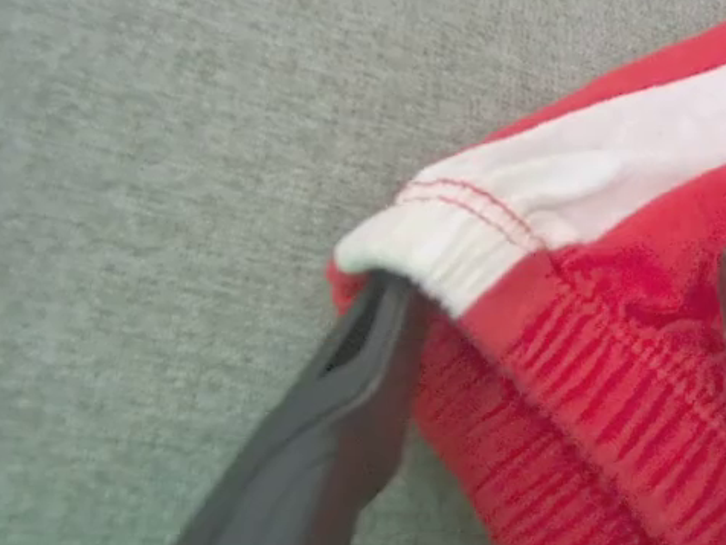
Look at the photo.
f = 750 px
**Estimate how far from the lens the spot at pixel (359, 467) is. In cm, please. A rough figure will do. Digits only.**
8

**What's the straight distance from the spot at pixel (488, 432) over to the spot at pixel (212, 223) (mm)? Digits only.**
48

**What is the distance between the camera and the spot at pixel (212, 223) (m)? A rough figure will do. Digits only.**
0.12

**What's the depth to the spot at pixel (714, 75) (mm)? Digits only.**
133

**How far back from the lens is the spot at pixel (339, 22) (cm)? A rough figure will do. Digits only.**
13

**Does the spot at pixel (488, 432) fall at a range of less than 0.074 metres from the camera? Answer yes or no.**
no

